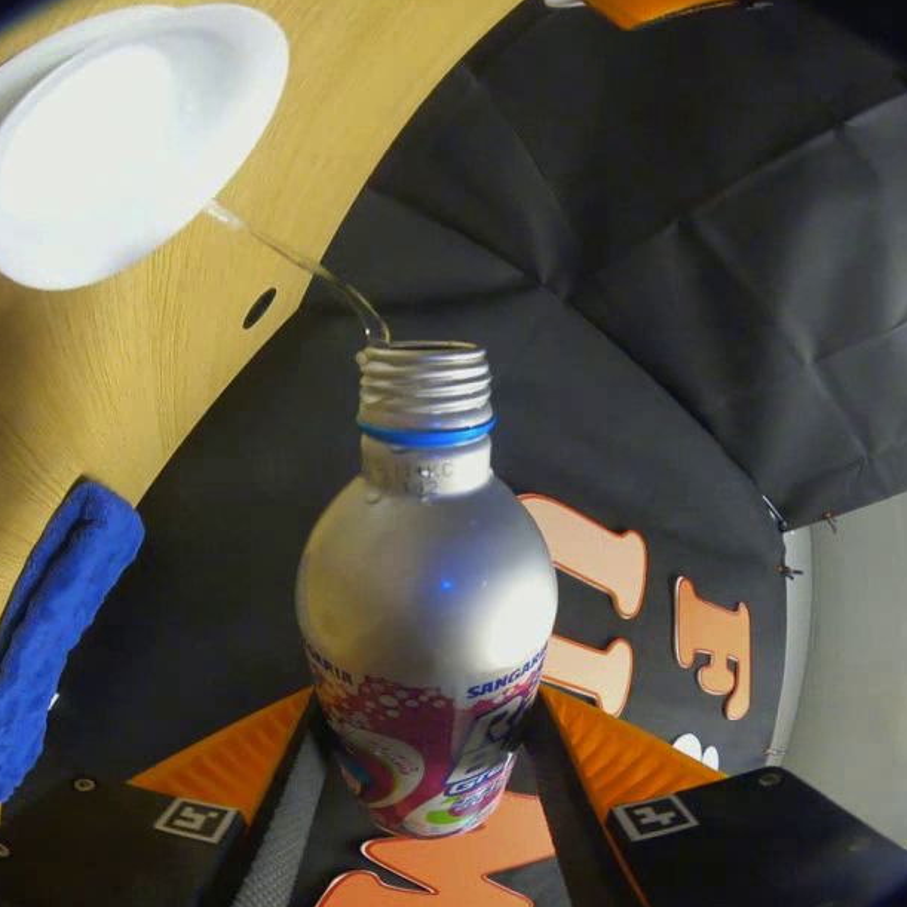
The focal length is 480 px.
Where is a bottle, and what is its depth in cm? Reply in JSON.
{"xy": [426, 572], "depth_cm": 8.7}
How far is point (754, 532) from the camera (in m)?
1.080
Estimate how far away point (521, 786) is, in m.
0.472
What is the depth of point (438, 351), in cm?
8.7
